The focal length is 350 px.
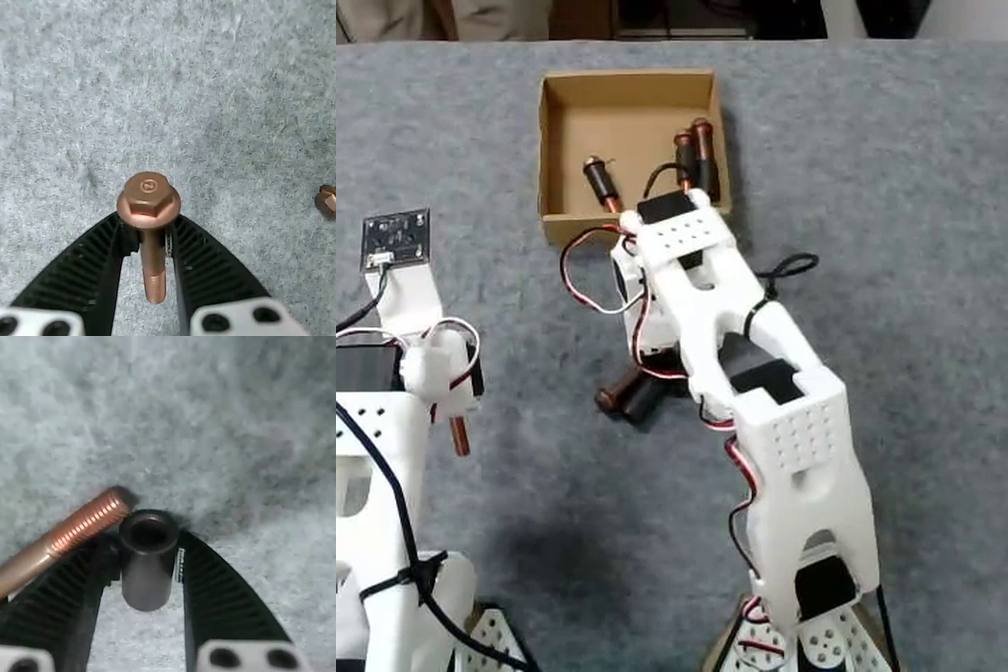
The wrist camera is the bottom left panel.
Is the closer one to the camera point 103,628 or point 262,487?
point 262,487

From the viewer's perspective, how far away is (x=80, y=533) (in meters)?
0.10

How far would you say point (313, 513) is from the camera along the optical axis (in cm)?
11.2

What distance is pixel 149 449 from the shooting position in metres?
0.09

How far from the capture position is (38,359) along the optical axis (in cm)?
7.1

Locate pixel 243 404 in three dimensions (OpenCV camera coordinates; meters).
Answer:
(0.018, -0.023, 0.083)

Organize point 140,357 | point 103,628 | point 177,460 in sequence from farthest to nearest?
point 103,628 > point 177,460 > point 140,357

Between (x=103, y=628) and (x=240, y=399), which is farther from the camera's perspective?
(x=103, y=628)

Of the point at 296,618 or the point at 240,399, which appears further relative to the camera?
the point at 296,618

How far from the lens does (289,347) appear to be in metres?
0.07

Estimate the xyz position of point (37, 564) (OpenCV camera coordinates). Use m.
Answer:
(-0.042, 0.019, 0.112)

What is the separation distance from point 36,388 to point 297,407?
0.06 metres

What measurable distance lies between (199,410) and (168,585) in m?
0.06

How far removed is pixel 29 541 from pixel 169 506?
48 mm

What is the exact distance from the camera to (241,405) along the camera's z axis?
0.08 metres

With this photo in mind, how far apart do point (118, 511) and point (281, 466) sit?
0.05 m

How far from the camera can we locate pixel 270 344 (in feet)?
0.24

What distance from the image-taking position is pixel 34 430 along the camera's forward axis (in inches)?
3.26

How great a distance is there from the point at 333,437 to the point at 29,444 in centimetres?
7.7

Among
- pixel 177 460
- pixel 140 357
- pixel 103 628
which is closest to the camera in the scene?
pixel 140 357

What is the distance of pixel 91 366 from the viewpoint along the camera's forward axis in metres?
0.07

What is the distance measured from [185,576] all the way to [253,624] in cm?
2.6

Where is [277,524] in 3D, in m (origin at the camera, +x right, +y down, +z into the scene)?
(0.035, 0.007, 0.115)
